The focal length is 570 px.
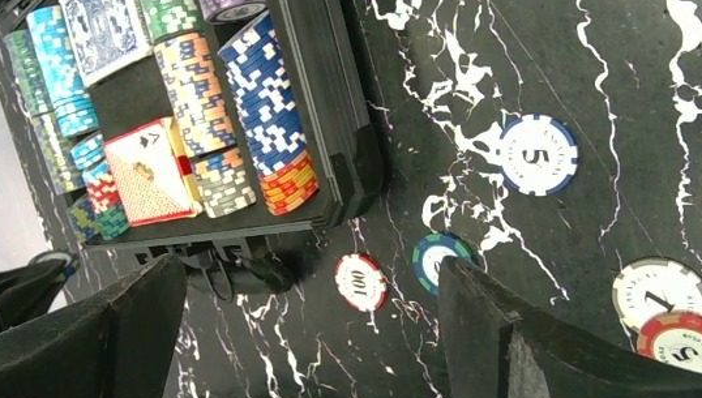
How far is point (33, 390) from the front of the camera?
0.074 metres

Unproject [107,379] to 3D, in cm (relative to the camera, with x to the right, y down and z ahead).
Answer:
(-4.3, 3.2, 9.9)

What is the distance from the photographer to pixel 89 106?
0.423m

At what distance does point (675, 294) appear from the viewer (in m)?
0.251

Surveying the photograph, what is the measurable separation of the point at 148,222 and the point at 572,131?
0.291 metres

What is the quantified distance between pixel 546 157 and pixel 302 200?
0.125 metres

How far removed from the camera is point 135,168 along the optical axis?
1.293 feet

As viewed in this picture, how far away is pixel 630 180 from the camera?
253 millimetres

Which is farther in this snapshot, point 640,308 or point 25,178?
point 25,178

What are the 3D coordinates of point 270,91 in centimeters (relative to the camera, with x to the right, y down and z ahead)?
(-4.2, -5.5, 29.2)

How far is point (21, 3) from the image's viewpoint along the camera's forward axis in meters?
0.446

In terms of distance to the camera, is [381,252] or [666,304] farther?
[381,252]

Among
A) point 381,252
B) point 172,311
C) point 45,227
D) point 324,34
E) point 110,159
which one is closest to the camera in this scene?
point 172,311

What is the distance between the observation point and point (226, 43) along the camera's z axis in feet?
1.030

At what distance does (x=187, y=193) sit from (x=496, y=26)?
0.214 meters

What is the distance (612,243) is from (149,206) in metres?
0.296

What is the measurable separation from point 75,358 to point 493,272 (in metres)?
0.254

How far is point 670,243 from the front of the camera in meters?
0.250

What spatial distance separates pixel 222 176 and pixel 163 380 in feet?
0.687

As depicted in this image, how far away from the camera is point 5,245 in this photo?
69.0 cm

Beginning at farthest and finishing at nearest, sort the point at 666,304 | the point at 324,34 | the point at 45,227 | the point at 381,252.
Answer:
the point at 45,227 > the point at 381,252 > the point at 324,34 > the point at 666,304

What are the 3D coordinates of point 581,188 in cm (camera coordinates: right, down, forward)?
(10.8, -0.5, 26.7)

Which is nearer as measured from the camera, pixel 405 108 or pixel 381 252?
pixel 405 108
